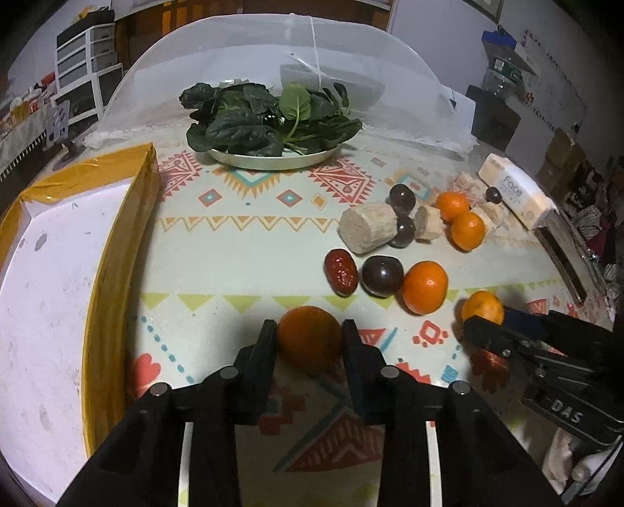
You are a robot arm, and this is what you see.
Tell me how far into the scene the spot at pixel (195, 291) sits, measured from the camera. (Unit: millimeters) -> about 138 mm
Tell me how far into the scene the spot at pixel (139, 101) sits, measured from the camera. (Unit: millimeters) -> about 258 mm
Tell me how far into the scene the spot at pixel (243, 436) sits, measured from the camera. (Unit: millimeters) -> about 94 mm
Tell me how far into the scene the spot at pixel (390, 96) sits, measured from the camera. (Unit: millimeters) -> about 298 mm
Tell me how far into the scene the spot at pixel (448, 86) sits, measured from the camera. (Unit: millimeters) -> about 1012 mm
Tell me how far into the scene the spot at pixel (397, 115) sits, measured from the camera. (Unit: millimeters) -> about 314 mm
